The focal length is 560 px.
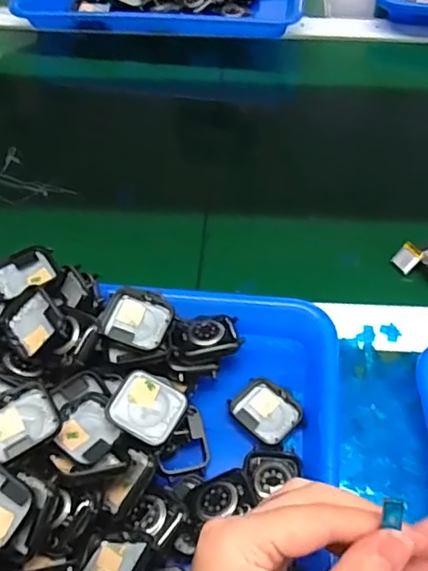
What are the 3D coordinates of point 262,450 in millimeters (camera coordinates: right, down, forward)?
(31, 105, 351)

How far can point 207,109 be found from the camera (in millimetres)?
1074

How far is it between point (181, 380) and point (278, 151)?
0.72 m

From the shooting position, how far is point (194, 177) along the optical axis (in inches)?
44.41

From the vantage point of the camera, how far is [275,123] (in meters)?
0.99

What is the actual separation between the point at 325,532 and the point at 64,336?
0.20 m

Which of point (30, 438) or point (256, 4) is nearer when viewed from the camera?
point (30, 438)

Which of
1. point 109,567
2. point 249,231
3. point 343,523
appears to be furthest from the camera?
point 249,231

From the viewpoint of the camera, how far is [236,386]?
379 millimetres

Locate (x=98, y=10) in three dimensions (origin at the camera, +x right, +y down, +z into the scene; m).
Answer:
(-0.129, -0.308, 0.658)

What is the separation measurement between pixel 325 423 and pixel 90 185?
60.8 centimetres

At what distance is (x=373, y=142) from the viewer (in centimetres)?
95.8

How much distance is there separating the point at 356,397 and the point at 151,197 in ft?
2.09

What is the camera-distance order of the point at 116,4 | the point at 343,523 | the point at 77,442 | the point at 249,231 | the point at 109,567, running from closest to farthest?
the point at 343,523
the point at 109,567
the point at 77,442
the point at 249,231
the point at 116,4

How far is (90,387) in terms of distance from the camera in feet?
1.16

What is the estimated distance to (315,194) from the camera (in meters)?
1.01

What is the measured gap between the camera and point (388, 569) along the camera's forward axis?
0.20m

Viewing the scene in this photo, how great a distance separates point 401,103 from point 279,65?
310 mm

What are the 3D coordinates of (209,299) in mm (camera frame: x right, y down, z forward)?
(-3, 10, 398)

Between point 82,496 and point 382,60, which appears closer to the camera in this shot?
point 82,496

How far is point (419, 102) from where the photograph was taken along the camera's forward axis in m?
0.91

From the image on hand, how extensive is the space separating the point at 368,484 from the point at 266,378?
0.312 feet
